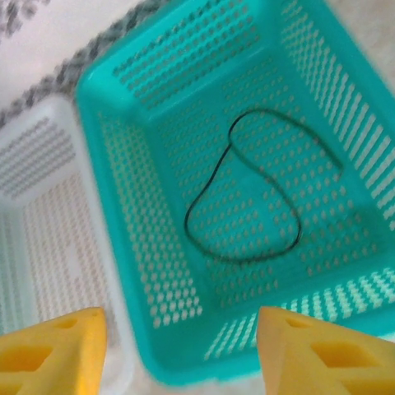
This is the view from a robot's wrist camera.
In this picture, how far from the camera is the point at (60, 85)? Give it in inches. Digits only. 17.0
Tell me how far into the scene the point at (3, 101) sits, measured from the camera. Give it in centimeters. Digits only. 42.3
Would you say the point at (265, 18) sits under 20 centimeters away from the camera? No.
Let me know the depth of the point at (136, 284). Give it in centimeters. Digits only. 29.1
